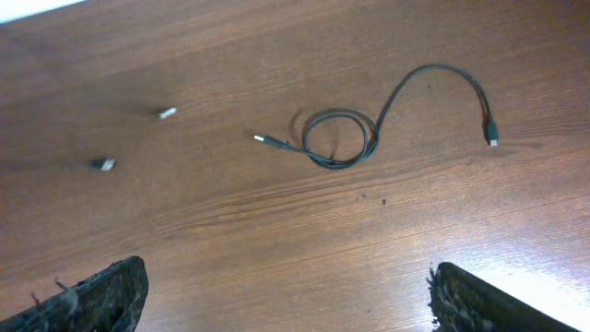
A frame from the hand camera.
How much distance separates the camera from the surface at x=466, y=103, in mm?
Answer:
~413 mm
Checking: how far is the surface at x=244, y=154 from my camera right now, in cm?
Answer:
~42.4 cm
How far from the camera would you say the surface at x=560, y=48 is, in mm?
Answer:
~417 mm
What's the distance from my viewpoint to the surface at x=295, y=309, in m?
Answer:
~0.380 m
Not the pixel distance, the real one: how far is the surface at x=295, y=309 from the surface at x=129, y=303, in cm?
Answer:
~33.2 cm
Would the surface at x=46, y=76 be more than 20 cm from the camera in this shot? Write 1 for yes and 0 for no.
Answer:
1
